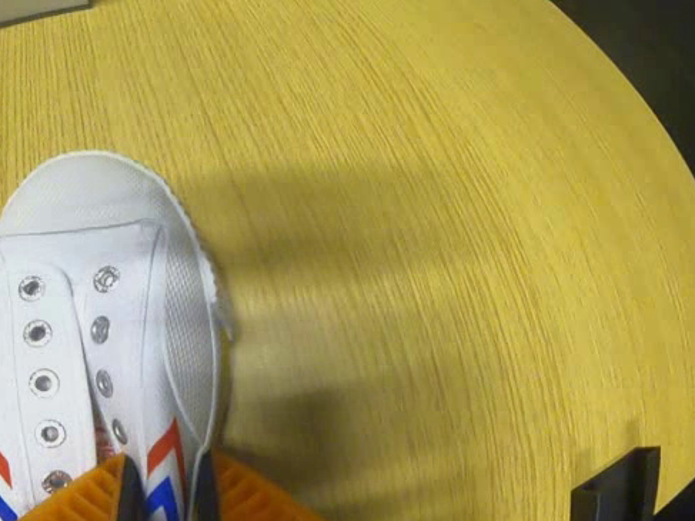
The camera is separated from the wooden table at (454, 220) by 22.6 centimeters.
The spot at pixel (514, 30) appears at a camera distance of 30.6 centimeters.
The actual distance between the spot at pixel (69, 30) and the wooden table at (454, 220) is close to 25.6 centimeters.
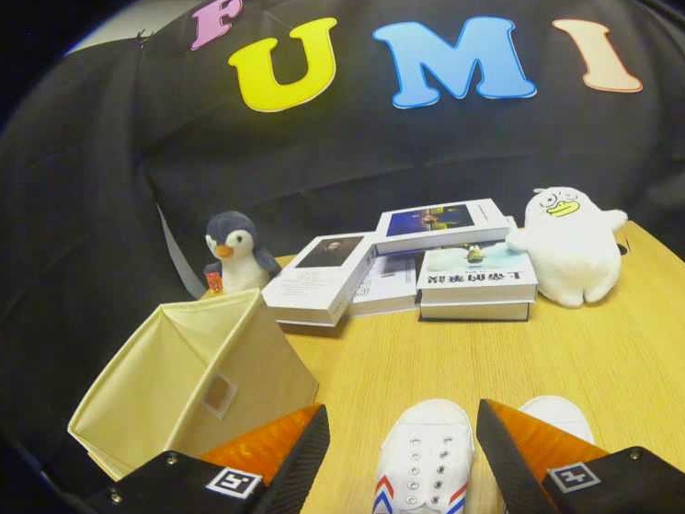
The camera is separated from the table at (632, 361) by 21.6 centimeters.
The spot at pixel (629, 344) appears at a camera distance of 23.9 centimeters.
The actual distance between the spot at pixel (333, 465) and the table at (632, 361) is close to 38.9 centimeters.
